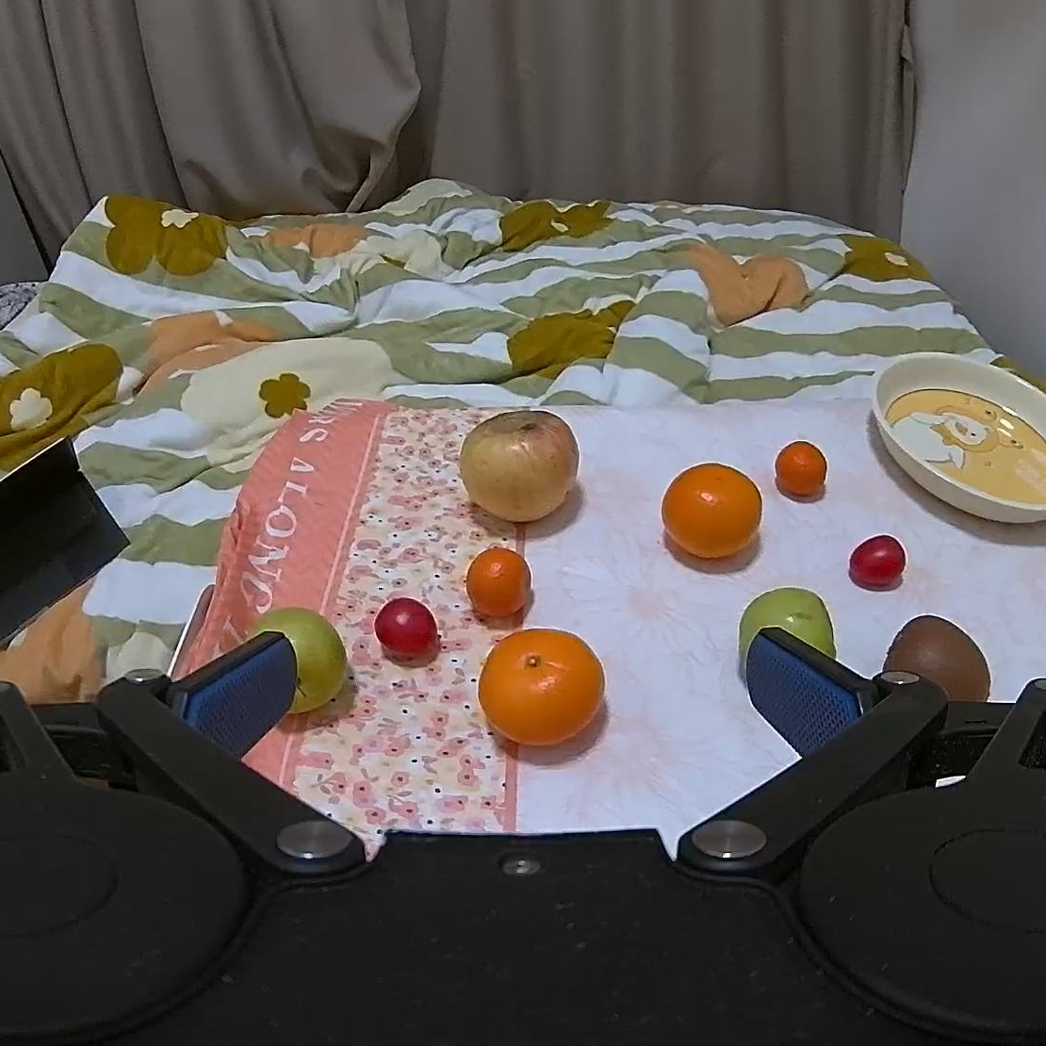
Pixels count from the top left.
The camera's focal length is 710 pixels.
(1) which way does the small green apple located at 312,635 need to move to get to the large orange located at 542,678? left or right?
(a) left
(b) right
Solution: b
(2) Assess: is the large orange located at 542,678 too wide for a finger spread of 3.6 cm?
(a) Yes
(b) No
Solution: a
